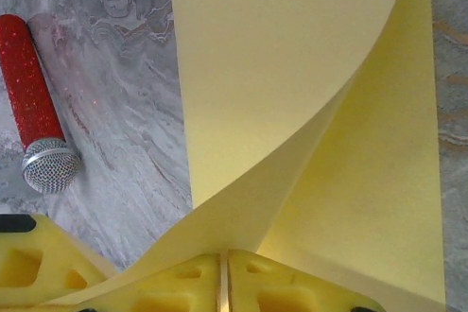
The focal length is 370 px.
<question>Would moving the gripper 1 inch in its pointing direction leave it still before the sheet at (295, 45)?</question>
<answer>Yes</answer>
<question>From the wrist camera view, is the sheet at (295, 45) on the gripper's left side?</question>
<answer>No</answer>
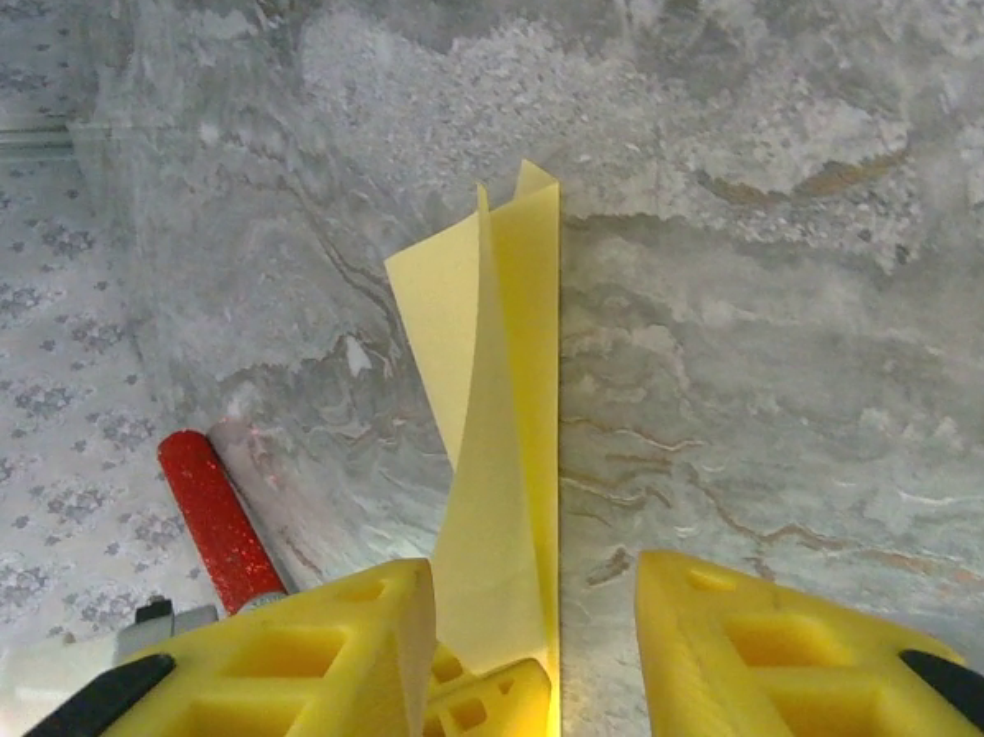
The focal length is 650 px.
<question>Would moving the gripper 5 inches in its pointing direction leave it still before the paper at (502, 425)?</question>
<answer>No</answer>
